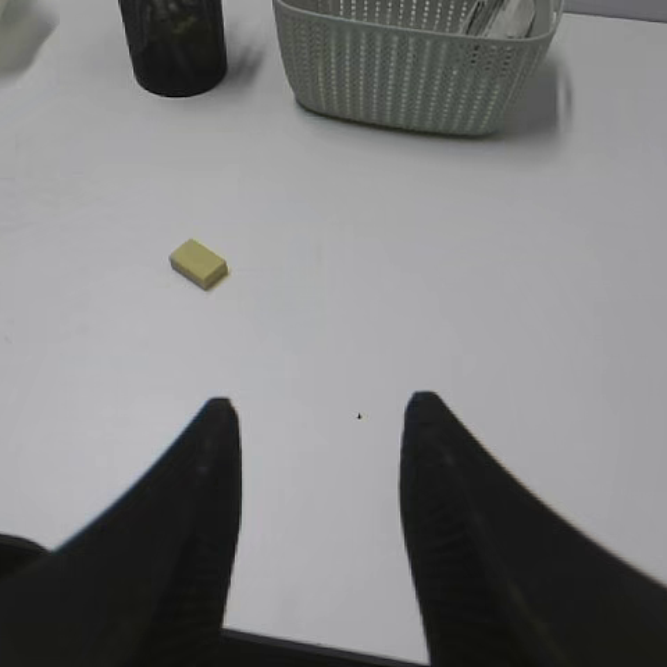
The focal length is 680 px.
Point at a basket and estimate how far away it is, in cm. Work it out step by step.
Pixel: (395, 63)
Edges: (285, 68), (535, 68)
Size in pixels = 535 − 285 = 250 px
Actual size ≈ 17.4 cm
Distance from the camera = focal length × actual size / size in pixels = 680 × 17.4 / 250 = 47.3 cm
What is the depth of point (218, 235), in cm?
44.3
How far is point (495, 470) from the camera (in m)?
0.09
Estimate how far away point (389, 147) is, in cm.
50.0
